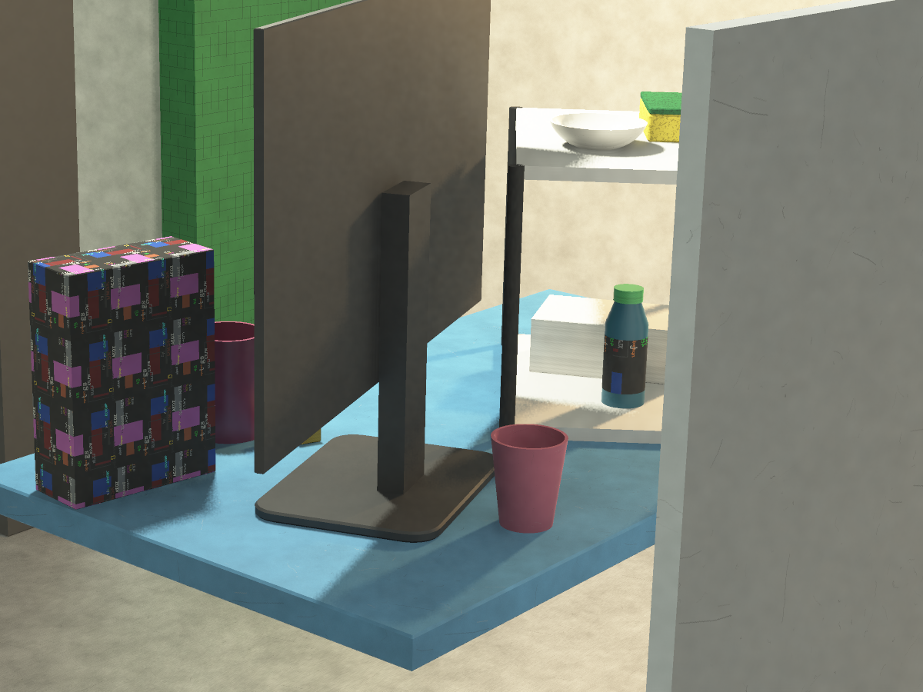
depth reading for the monitor located at (364, 254) - 1.7 m.
depth reading for the cup located at (528, 475) - 1.7 m.
depth reading for the box located at (122, 369) - 1.7 m.
depth reading for pixel (629, 127) - 2.0 m.
depth reading for pixel (508, 200) - 1.9 m.
